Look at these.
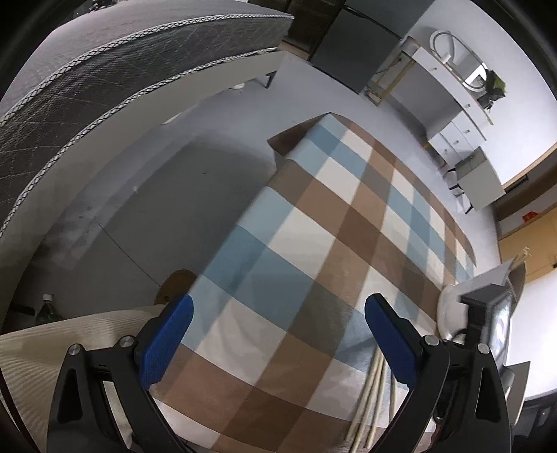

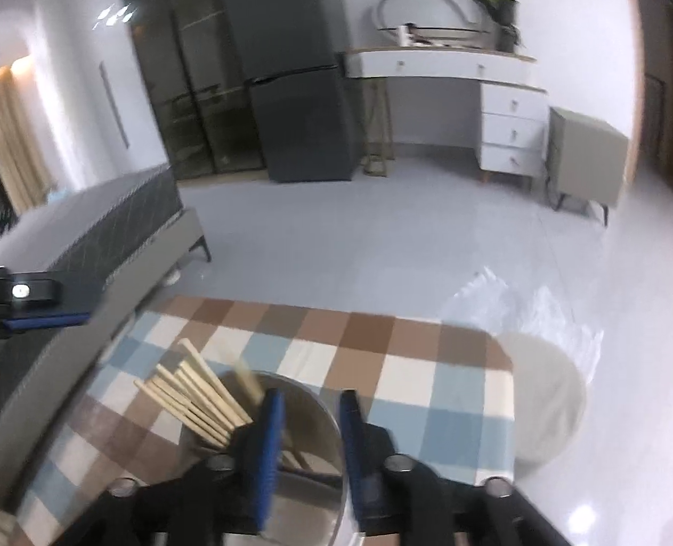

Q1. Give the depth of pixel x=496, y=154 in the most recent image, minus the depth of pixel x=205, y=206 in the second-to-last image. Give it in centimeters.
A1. 86.4 cm

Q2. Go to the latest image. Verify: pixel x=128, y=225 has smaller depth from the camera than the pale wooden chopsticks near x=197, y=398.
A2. no

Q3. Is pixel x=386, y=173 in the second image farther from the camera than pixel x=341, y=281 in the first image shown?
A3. yes

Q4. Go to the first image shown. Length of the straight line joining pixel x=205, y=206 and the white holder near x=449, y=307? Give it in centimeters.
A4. 62.6 cm

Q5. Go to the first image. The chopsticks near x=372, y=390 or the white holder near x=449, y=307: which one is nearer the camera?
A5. the chopsticks

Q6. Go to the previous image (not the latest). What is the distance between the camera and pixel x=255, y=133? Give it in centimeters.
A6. 76.4 cm

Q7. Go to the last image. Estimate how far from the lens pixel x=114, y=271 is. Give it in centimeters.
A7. 84.7 cm

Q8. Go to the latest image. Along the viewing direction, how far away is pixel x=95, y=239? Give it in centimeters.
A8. 76.4 cm

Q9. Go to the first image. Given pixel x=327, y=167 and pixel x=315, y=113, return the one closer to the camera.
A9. pixel x=327, y=167

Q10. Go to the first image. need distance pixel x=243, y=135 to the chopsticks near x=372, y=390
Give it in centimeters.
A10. 82.8 cm

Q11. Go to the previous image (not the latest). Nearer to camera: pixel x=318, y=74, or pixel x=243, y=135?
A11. pixel x=243, y=135

